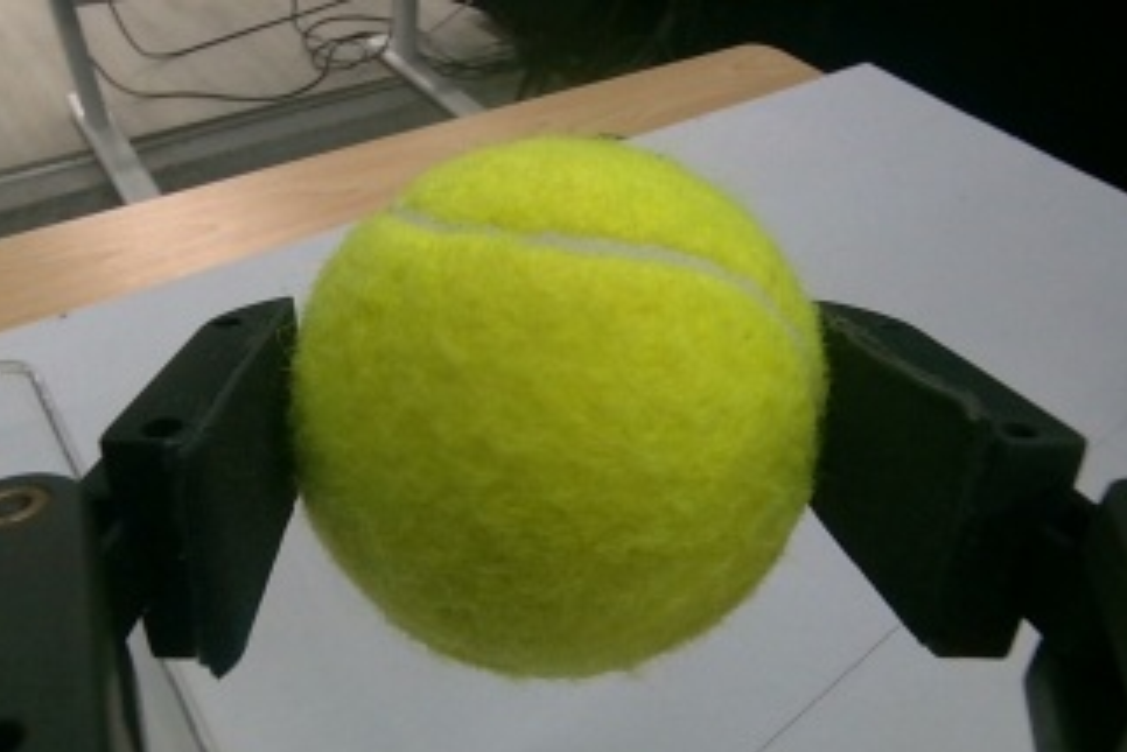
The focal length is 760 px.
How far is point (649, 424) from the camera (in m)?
0.081
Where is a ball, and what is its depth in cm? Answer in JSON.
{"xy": [554, 403], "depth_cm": 8.0}
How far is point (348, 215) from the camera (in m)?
0.435
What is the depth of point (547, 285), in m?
0.081
